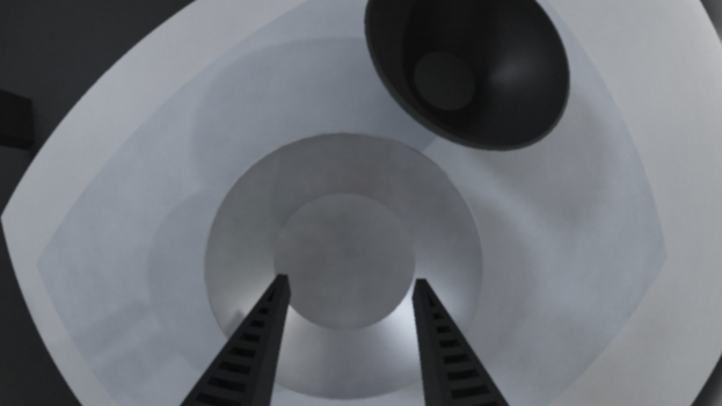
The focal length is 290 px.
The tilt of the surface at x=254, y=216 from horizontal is 49°.
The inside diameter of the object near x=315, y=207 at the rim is 13.0 cm.
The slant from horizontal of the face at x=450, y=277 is 50°.
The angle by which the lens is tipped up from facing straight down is 3°.
